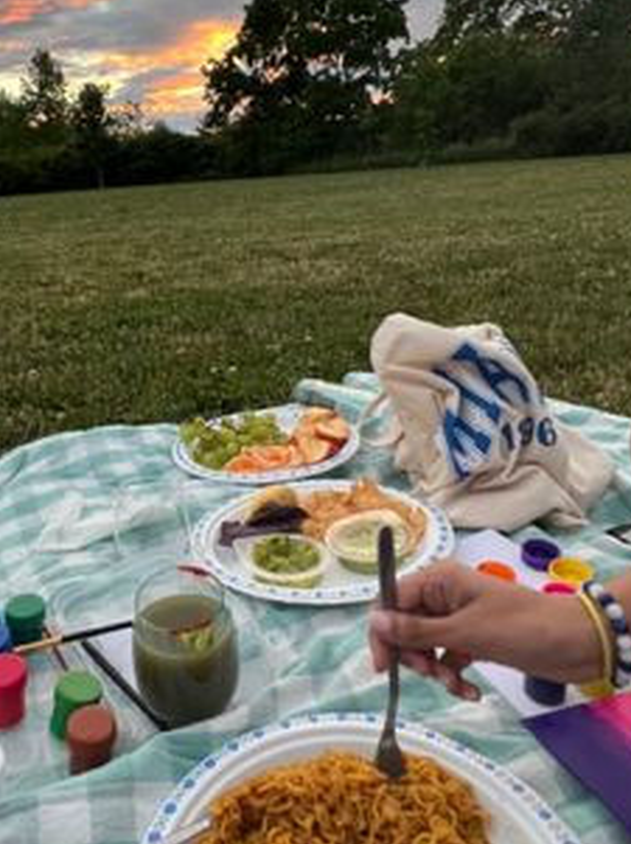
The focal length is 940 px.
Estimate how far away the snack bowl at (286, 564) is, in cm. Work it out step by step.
Opposite edges: (247, 560), (325, 560)
True size ≈ 6.9 cm
Size in pixels = 325 - 247 = 78 px
Distance from the camera = focal length * true size / size in pixels = 940 * 6.9 / 78 = 83.2 cm
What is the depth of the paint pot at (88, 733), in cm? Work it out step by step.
Opposite edges: (91, 703), (91, 771)
True size ≈ 4.5 cm
Size in pixels = 771 - 703 = 68 px
Distance from the camera = focal length * true size / size in pixels = 940 * 4.5 / 68 = 62.2 cm
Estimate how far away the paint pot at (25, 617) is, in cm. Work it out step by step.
Opposite edges: (25, 593), (25, 645)
True size ≈ 4.1 cm
Size in pixels = 645 - 593 = 52 px
Distance from the camera = focal length * true size / size in pixels = 940 * 4.1 / 52 = 74.1 cm
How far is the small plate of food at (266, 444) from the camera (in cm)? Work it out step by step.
Opposite edges: (175, 459), (357, 434)
True size ≈ 20.9 cm
Size in pixels = sqrt((357 - 175)^2 + (459 - 434)^2) = 184 px
Distance from the camera = focal length * true size / size in pixels = 940 * 20.9 / 184 = 106.8 cm
